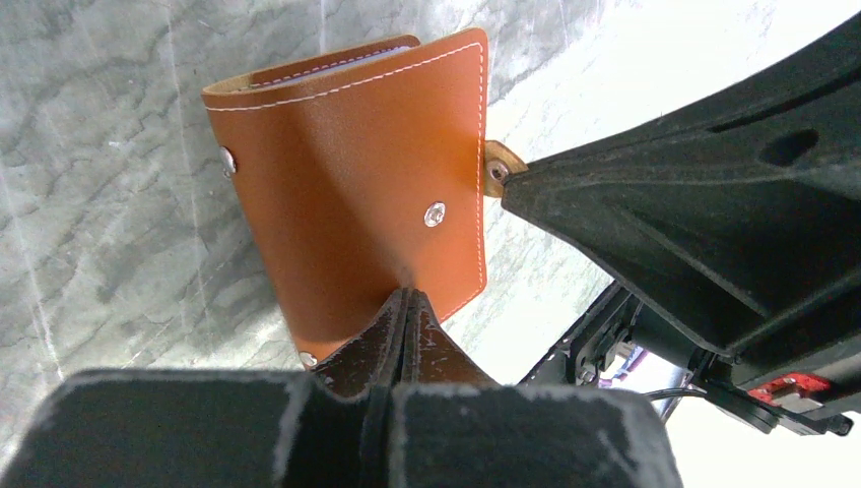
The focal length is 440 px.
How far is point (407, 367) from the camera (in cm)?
8.3
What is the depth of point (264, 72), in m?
0.11
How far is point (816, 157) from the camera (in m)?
0.08
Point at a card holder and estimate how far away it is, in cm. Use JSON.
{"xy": [348, 127], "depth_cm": 10.8}
